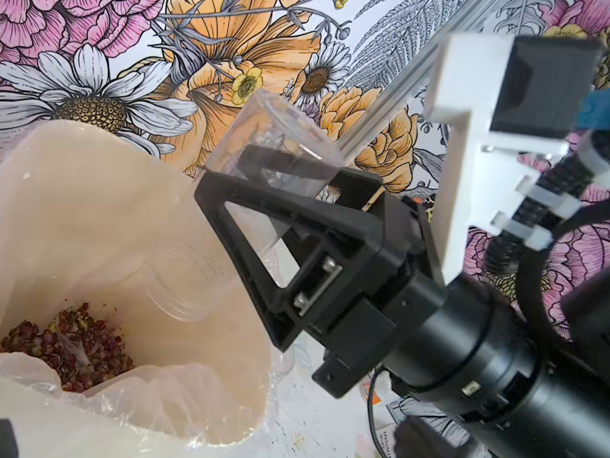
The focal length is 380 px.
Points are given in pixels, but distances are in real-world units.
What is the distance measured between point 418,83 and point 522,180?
2.358ft

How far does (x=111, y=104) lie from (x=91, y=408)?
1.475 ft

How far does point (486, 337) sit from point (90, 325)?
0.381 meters

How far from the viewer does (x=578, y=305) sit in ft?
0.614

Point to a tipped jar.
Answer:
(274,141)

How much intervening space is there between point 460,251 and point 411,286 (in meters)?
0.033

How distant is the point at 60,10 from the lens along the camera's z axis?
371mm

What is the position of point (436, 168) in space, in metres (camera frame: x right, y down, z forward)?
(0.241, -0.111, 0.832)

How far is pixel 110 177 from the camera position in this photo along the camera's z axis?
30.1cm

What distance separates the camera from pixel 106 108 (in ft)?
1.629

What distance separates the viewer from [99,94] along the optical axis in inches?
18.68

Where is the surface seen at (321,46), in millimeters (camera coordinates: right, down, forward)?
(19, -281, 654)

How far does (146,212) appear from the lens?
32.8 centimetres

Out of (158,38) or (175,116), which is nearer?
(158,38)

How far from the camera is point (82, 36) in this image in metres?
0.407

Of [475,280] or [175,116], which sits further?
[175,116]

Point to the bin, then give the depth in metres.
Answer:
[42, 201], 0.268 metres

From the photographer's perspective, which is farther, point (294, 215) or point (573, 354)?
point (573, 354)

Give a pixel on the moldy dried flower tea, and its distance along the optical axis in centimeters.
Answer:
[66, 350], 36.4 centimeters

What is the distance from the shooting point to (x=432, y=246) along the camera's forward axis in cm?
18.6
